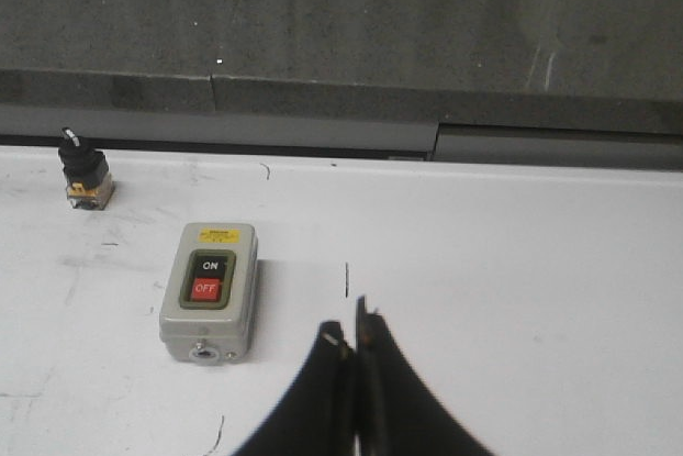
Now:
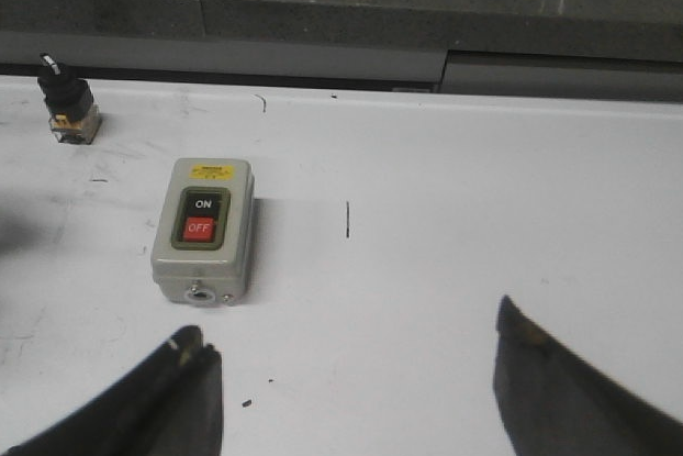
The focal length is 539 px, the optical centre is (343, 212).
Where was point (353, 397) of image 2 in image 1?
hidden
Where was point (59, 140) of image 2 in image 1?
[74, 206]
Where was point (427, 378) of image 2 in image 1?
hidden
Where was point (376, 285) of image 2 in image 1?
hidden
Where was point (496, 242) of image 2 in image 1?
[490, 302]
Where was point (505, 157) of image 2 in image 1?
[496, 222]
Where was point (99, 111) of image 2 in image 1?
[112, 179]
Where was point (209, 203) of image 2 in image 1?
[215, 265]
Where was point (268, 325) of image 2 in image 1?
[269, 384]
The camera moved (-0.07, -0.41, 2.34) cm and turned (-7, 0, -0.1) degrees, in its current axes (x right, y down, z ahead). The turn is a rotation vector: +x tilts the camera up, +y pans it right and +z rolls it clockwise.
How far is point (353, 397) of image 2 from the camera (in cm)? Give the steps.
In image 1: hidden, so can't triangulate
Depth by eye ≈ 34.3 cm
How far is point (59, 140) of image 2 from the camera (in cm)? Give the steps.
In image 1: (74, 206)
Lens distortion: small
Corrected for the turn = (74, 206) rotated by (7, 0, 0.1) degrees = (72, 139)
Parallax in x = 72 - 59 = 13 px
Pixels from centre = 72 - 343 = -271 px
Depth = (focal length · move right - pixels from centre · move ahead) / parallax = (539 · (-0.07) - (-271) · 2.34) / 13 = (-37.73 - (-634.14)) / 13 = 596.41 / 13 = 45.9 cm
